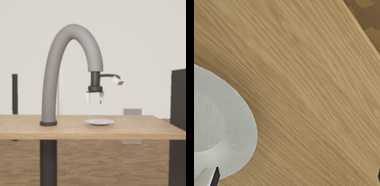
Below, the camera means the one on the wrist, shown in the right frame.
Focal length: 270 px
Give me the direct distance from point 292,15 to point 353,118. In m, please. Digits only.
0.121
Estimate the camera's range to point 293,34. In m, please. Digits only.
0.226
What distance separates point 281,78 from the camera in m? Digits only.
0.249
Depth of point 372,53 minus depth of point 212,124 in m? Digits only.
-0.046
